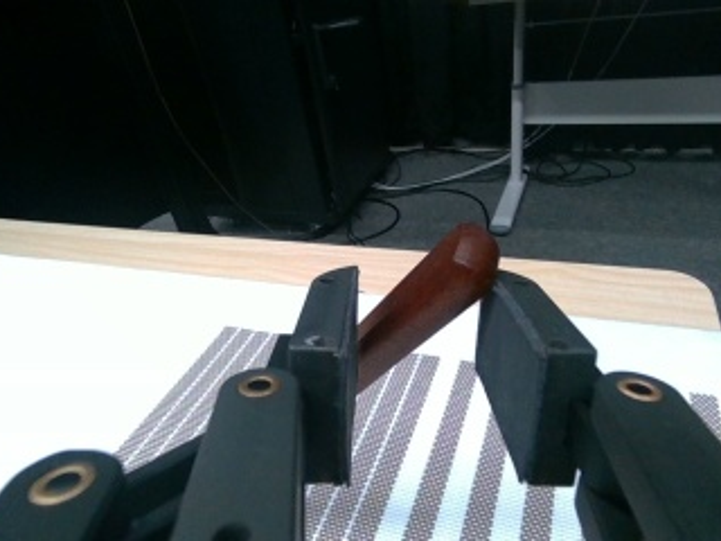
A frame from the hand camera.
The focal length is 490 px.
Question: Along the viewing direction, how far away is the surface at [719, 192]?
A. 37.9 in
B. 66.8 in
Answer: B. 66.8 in

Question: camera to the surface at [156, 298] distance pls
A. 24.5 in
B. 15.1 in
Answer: B. 15.1 in

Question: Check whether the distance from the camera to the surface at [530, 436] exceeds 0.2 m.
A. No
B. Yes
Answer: A. No

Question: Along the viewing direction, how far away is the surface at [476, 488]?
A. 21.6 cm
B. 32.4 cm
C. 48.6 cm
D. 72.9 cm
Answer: A. 21.6 cm

